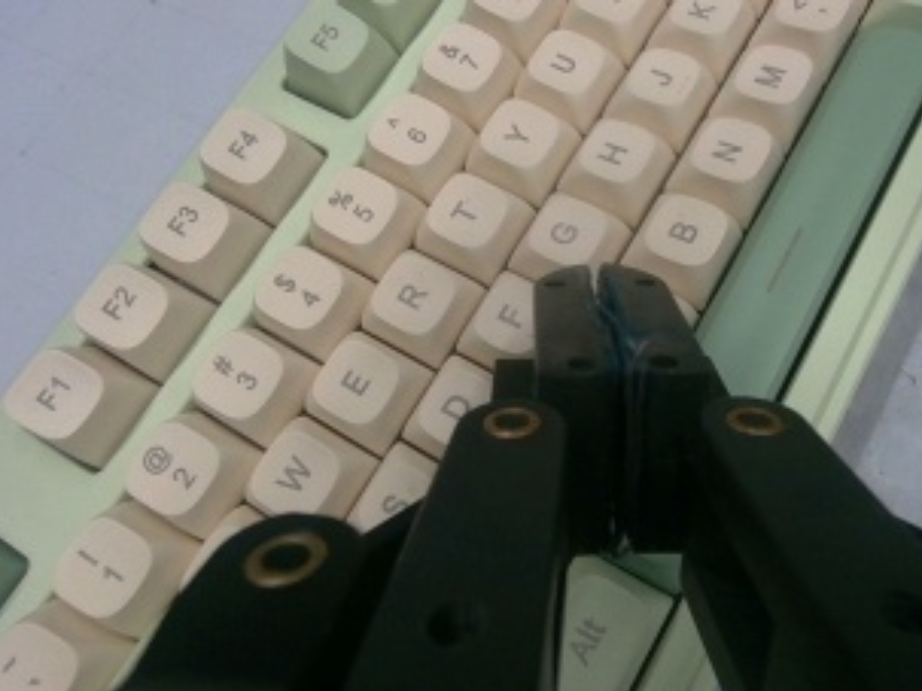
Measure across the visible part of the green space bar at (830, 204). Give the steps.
Physical span ~ 1.6 cm
Endpoints: (780, 180), (862, 220)
Apparent span = sqrt((862 - 780)**2 + (220 - 180)**2) = 91 px
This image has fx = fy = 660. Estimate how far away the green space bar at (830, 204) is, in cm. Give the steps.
Depth = focal length * physical span / apparent span = 660 * 1.6 / 91 = 11.6 cm
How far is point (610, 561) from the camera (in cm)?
10.5
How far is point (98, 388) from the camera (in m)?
0.12
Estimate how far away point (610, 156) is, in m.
0.13
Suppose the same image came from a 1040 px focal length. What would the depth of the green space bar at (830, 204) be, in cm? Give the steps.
Depth = focal length * physical span / apparent span = 1040 * 1.6 / 91 = 18.3 cm
